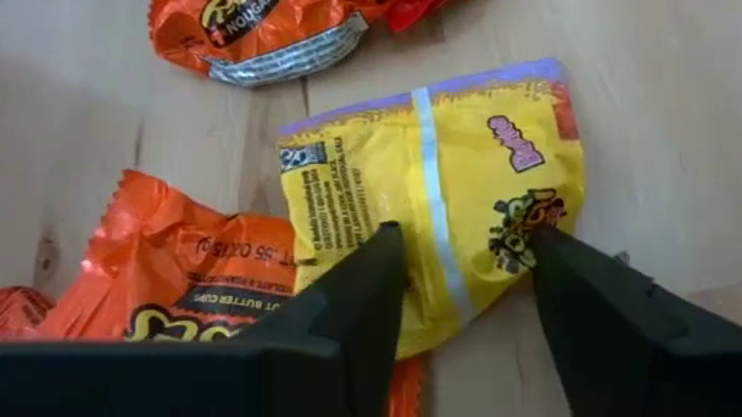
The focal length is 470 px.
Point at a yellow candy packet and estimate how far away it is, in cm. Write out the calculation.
Location: (449, 158)
Edges: (295, 253), (584, 177)
Size in the image = sqrt((584 - 295)**2 + (253 - 177)**2) = 299 px
True size ~ 6.8 cm
Depth = focal length * true size / size in the image = 470 * 6.8 / 299 = 10.7 cm
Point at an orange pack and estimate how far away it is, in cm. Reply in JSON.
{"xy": [258, 28], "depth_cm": 13.2}
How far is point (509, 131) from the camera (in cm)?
11.2
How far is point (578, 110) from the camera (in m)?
0.125
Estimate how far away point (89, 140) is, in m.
0.147
